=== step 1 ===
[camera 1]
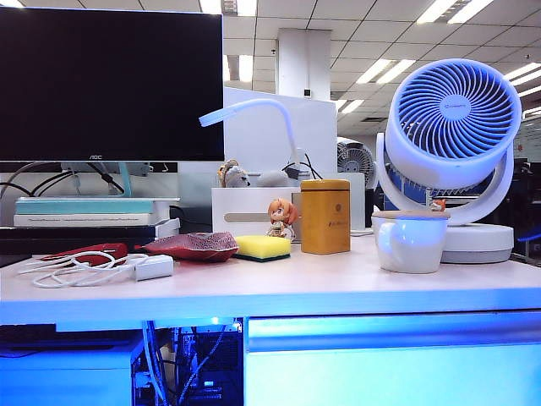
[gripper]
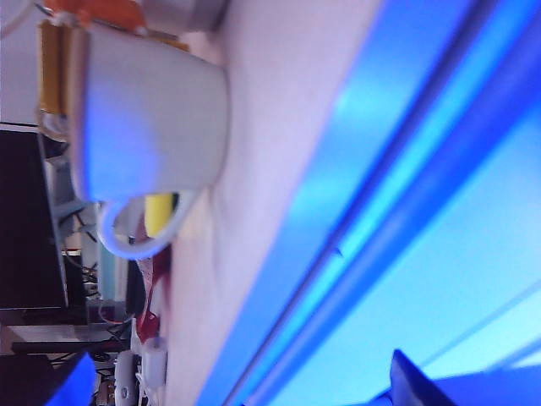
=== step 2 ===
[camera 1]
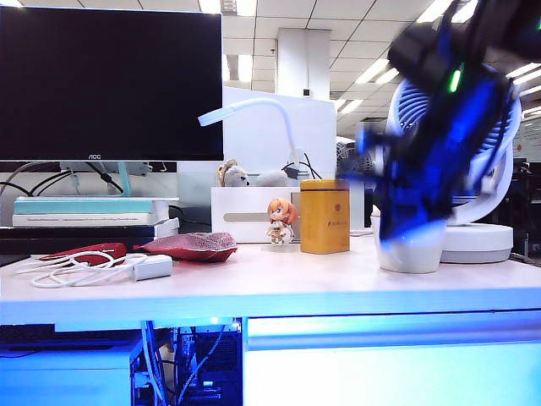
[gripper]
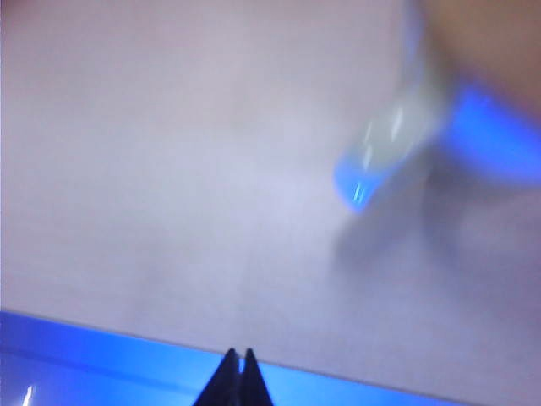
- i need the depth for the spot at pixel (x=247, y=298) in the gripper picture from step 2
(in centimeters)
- Approx. 16.8 centimetres.
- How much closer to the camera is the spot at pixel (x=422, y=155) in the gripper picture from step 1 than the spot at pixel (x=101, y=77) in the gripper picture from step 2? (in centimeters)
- 7.8 centimetres.
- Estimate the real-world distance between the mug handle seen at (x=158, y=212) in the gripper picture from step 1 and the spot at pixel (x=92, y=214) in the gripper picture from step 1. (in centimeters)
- Approx. 55.0 centimetres.
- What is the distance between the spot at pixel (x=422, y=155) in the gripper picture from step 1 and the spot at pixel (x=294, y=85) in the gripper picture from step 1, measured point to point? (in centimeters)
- Approx. 5.1 centimetres.
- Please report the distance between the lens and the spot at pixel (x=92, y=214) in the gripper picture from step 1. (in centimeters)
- Approx. 89.9 centimetres.
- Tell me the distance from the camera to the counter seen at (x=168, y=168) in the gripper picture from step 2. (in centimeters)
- Approx. 18.7 centimetres.
